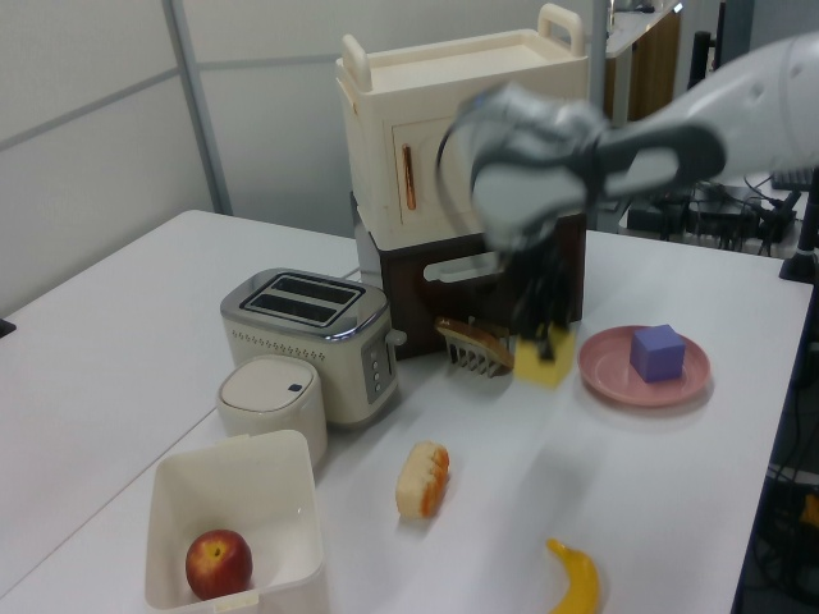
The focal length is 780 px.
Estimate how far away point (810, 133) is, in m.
0.62
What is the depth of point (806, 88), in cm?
60.7
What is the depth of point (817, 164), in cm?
64.9
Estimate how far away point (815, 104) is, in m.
0.60
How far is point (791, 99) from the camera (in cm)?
61.6
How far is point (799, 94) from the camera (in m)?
0.61
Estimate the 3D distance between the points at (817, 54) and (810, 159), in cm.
8.3
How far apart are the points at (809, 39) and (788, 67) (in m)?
0.03
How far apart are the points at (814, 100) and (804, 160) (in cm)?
5.7
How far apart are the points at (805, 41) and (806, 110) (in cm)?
6.0
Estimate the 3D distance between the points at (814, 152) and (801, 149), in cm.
1.0
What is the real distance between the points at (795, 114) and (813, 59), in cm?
4.2
